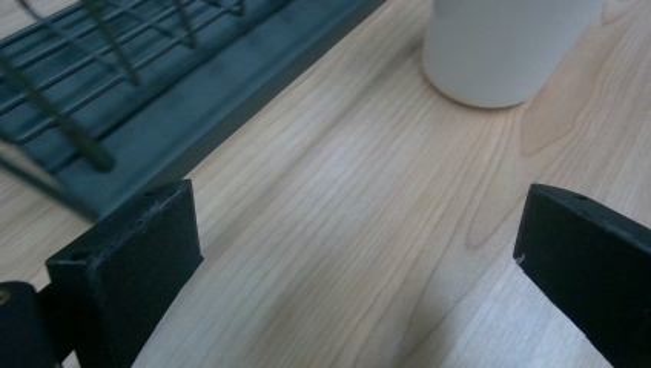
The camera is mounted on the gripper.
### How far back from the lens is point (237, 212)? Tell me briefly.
Point (237, 212) is at a depth of 5.7 inches.

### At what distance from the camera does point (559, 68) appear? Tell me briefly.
Relative to the camera, point (559, 68) sits at a depth of 7.3 inches.

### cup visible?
Yep

